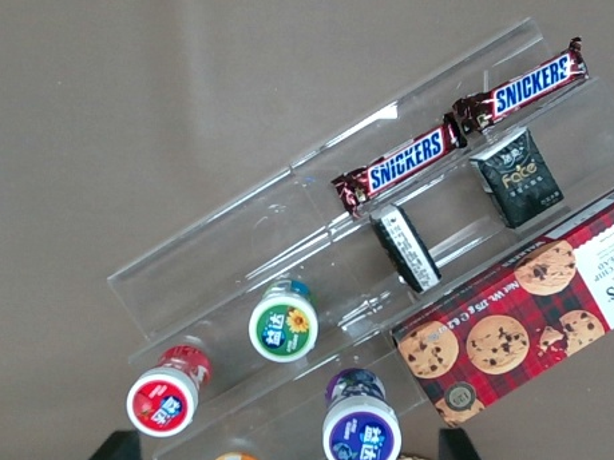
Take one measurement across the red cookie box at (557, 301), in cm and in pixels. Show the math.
Actual size ≈ 8.9 cm
Opposite edges: (524, 247), (586, 347)
Size in the image = √((586 − 524)² + (347 − 247)²) = 118 px
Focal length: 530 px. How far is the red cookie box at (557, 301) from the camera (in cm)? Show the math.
Distance from the camera = focal length × actual size / size in the image = 530 × 8.9 / 118 = 40.0 cm
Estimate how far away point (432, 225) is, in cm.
58.0
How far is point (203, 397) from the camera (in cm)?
56.5
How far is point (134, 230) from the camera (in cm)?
56.9
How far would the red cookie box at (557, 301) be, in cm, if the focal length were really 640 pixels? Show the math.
Distance from the camera = focal length × actual size / size in the image = 640 × 8.9 / 118 = 48.3 cm
